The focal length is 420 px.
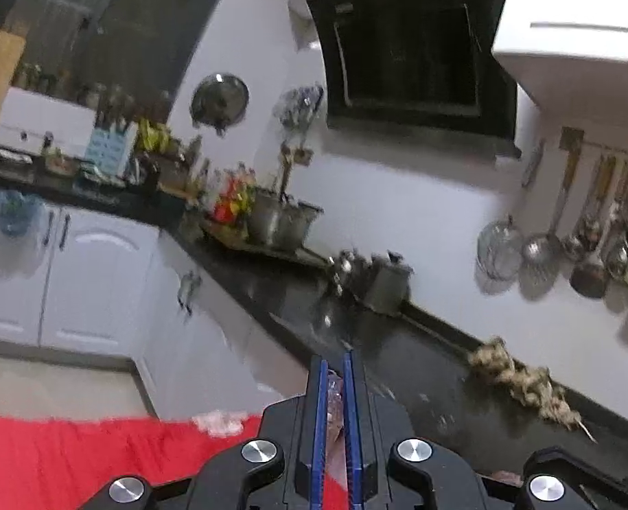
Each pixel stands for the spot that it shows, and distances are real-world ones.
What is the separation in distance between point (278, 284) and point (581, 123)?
0.959 metres

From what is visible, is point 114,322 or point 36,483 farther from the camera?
point 114,322

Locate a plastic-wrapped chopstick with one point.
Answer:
(334, 402)

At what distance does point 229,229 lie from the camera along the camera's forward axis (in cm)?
156.5

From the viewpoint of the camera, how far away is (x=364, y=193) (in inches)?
62.50

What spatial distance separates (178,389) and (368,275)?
69.6 centimetres

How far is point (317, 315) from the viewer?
98.1 centimetres

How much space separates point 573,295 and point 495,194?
38.1 centimetres

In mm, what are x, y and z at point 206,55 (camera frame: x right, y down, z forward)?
(-564, -1042, 1993)

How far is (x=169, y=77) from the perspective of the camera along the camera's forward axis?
1990mm

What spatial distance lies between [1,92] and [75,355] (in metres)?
1.260

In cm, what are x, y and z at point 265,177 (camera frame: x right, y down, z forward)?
(-25.0, -39.8, 214.0)

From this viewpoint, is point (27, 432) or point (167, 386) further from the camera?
point (167, 386)

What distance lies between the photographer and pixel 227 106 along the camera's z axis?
2094 millimetres

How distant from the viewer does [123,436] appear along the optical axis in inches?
21.01

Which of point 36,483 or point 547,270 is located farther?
point 547,270

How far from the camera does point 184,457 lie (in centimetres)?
54.1

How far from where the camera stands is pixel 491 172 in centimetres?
117.0
